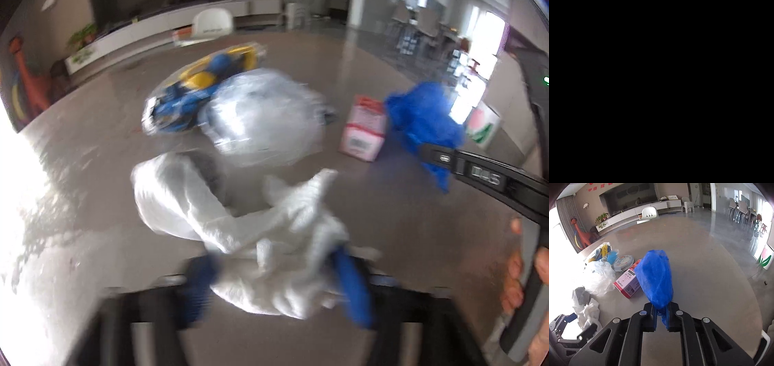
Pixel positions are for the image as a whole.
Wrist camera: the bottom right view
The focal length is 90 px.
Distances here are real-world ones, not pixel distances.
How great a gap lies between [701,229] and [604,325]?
40.4 cm

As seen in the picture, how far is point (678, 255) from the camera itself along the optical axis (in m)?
0.193

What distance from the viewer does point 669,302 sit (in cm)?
9.6

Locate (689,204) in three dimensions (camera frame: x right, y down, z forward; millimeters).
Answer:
(823, -2110, 1839)

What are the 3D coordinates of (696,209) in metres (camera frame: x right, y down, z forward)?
(1.355, -2.552, 2.413)

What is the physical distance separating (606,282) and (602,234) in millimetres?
3020

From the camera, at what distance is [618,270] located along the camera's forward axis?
0.189 metres

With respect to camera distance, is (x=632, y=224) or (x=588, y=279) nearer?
(x=588, y=279)

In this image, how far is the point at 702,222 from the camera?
137.9 cm

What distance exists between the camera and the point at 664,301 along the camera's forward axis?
92mm

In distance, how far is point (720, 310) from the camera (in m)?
0.101

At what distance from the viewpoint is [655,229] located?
0.319 meters

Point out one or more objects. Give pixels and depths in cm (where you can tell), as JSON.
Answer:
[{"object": "crumpled clear plastic bag", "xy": [598, 277]}, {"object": "white chair", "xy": [649, 214], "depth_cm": 114.2}, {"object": "round cartoon-printed pouch", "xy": [624, 263], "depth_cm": 19.4}, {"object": "grey floor", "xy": [736, 246]}, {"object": "pink-and-white Hankey box", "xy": [627, 283], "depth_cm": 13.4}, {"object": "blue mesh bag", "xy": [654, 278]}]

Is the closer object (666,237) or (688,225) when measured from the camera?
(666,237)

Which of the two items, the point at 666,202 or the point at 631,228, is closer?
the point at 631,228

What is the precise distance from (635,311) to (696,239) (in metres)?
0.248

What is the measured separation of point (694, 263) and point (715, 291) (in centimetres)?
7.4

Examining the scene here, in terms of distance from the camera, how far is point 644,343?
0.090m
